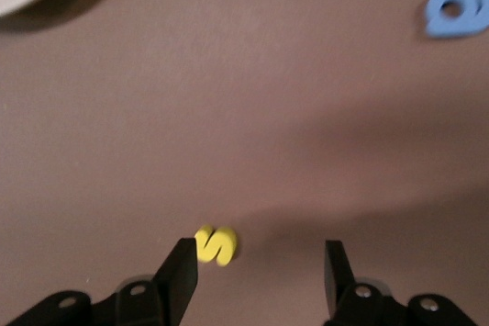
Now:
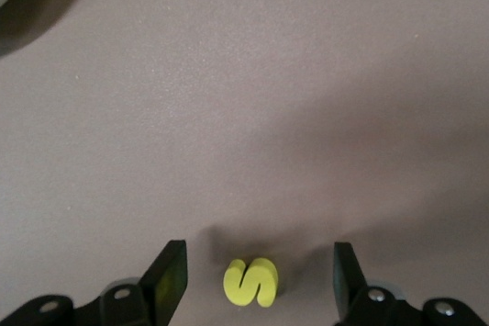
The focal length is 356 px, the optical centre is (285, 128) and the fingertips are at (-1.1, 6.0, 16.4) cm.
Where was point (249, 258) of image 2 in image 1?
[216, 225]
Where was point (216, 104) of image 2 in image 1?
[208, 102]
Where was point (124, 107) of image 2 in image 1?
[133, 90]
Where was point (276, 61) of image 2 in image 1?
[262, 76]
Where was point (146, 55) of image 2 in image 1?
[157, 52]
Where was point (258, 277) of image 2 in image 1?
[220, 241]
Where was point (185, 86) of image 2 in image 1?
[185, 83]
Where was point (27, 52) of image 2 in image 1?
[59, 32]
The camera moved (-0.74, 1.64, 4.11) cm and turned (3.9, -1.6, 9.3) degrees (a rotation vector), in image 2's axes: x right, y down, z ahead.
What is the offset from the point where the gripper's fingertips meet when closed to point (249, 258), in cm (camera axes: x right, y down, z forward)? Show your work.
Match in image 1: (216, 225)
Lens distortion: small
With the camera's turn undone = (216, 225) rotated by (-3.9, 1.6, -9.3) degrees = (244, 260)
Shift in x = 244 - 249 = -5 px, too small to triangulate
Estimated depth ≈ 16.9 cm
Right of the camera = (x - centre x) × depth / focal length = (249 - 285) × 16.9 / 356 = -1.7 cm
Down from the camera = (y - centre y) × depth / focal length = (258 - 128) × 16.9 / 356 = 6.2 cm
Offset = (right, down, depth) - fingertips = (-1.7, 6.2, 16.9) - (-1.1, 6.0, 16.4) = (-0.6, 0.2, 0.5) cm
If I closed now, would that point be between the fingertips? yes
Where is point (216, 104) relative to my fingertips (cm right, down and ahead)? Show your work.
Match in image 1: (208, 102)
Lens distortion: small
With the camera's turn undone = (208, 102) rotated by (-3.9, 1.6, -9.3) degrees = (217, 138)
Shift in y = 138 - 104 = 34 px
Pixels from centre = 138 - 128 = 10 px
Depth = (focal length × move down - pixels from centre × move ahead) / shift = (356 × 1.64 - 10 × 4.11) / 34 = (583.84 - 41.1) / 34 = 542.74 / 34 = 16.0 cm
Right of the camera = (x - centre x) × depth / focal length = (216 - 285) × 16.0 / 356 = -3.1 cm
Down from the camera = (y - centre y) × depth / focal length = (104 - 128) × 16.0 / 356 = -1.1 cm
Offset = (right, down, depth) - fingertips = (-3.1, -1.1, 16.0) - (-1.1, 6.0, 16.4) = (-2.0, -7.1, -0.4) cm
If I closed now, would that point be between the fingertips? no
